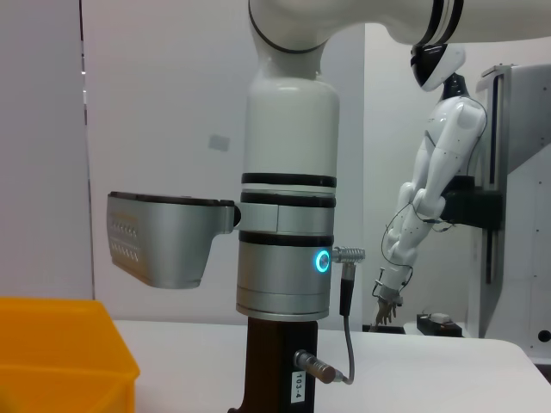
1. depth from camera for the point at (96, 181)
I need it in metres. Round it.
0.79
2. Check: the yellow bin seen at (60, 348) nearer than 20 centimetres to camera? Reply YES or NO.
NO
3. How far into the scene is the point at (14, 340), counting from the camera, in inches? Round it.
18
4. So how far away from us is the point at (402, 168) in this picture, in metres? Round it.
2.42
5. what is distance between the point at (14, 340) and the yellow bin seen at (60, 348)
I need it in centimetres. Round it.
4
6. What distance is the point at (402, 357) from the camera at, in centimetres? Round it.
63
